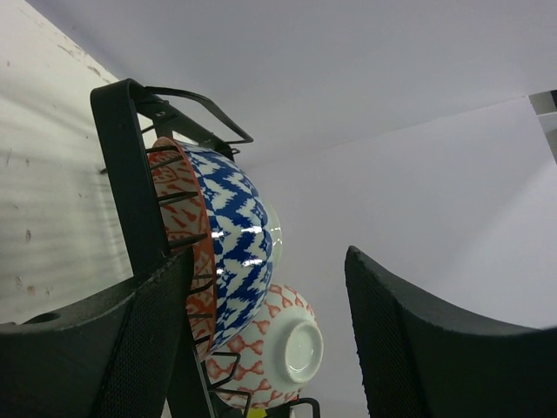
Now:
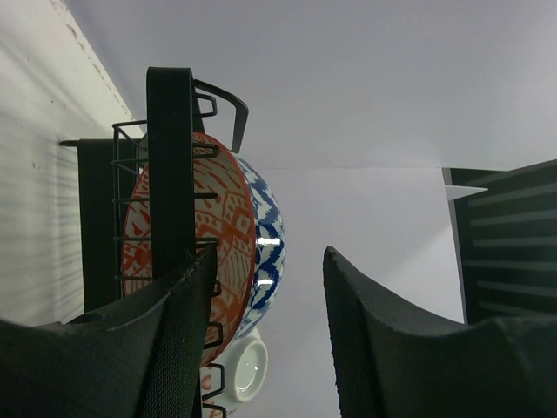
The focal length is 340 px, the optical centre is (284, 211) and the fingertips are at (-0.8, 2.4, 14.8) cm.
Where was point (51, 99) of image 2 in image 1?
[86, 136]
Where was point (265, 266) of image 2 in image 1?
[231, 254]
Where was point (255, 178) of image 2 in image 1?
[215, 168]
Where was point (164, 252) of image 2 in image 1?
[142, 257]
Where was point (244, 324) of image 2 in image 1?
[227, 314]
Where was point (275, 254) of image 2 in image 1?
[245, 240]
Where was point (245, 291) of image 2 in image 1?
[213, 283]
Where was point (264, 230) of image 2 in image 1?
[223, 219]
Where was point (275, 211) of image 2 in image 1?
[243, 196]
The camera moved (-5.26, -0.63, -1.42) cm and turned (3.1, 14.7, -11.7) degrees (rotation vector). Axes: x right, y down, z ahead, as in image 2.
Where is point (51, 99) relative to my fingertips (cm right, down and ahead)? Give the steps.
In image 1: (86, 136)
Lens distortion: small
With the camera's turn undone = (86, 136) rotated by (-3.1, -14.7, 11.7) degrees = (-26, 86)
Parallax in x = -26 - 51 = -77 px
Pixels from centre = -26 - 284 = -310 px
Depth = (focal length * move right - pixels from centre * move ahead) / parallax = (340 * (-5.26) - (-310) * (-1.42)) / (-77) = (-1788.4 - 440.2) / (-77) = -2228.6 / (-77) = 28.9 cm
Right of the camera ~ -20.0 cm
Down from the camera ~ -9.7 cm
Offset = (right, down, depth) - fingertips = (-20.0, -9.7, 28.9) - (-0.8, 2.4, 14.8) = (-19.2, -12.1, 14.1) cm
Between the fingers? no
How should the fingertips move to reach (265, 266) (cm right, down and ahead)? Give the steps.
In image 1: (231, 254)
Lens distortion: small
With the camera's turn undone = (231, 254) rotated by (-3.1, -14.7, 11.7) degrees = (125, 255)
Parallax in x = 125 - 265 = -140 px
Pixels from centre = 125 - 284 = -159 px
Depth = (focal length * move right - pixels from centre * move ahead) / parallax = (340 * (-5.26) - (-159) * (-1.42)) / (-140) = (-1788.4 - 225.78) / (-140) = -2014.18 / (-140) = 14.4 cm
Right of the camera = (x - centre x) * depth / focal length = (265 - 284) * 14.4 / 340 = -0.8 cm
Down from the camera = (y - centre y) * depth / focal length = (266 - 211) * 14.4 / 340 = 2.3 cm
Offset = (right, down, depth) - fingertips = (-0.8, 2.3, 14.4) - (-0.8, 2.4, 14.8) = (0.0, -0.1, -0.4) cm
Between the fingers? yes
